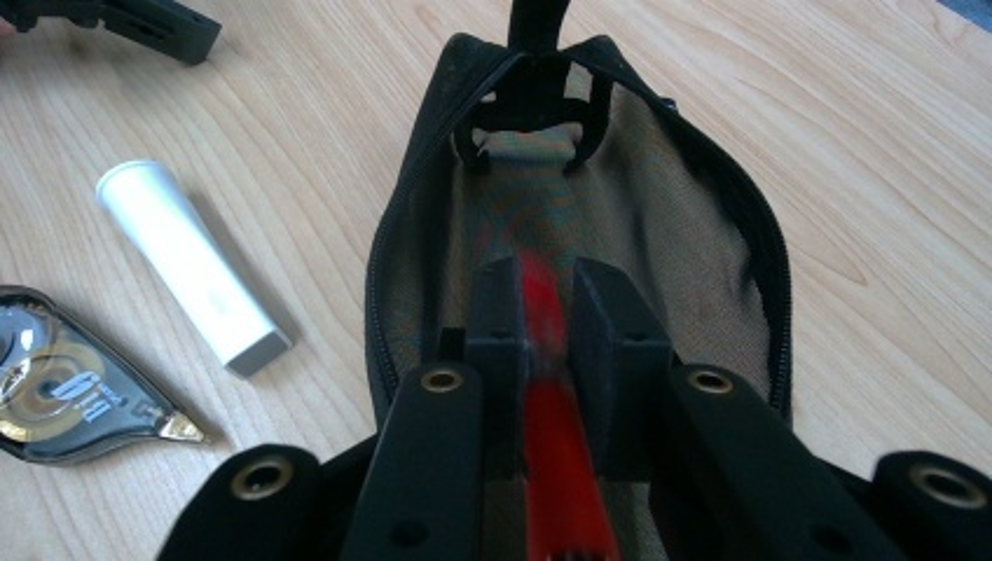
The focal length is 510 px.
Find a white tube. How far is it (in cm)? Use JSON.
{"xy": [139, 192], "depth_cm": 17.7}
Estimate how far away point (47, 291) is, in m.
0.185
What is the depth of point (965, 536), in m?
0.050
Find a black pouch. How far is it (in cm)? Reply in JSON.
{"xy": [560, 169], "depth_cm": 21.7}
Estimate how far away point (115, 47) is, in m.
0.246
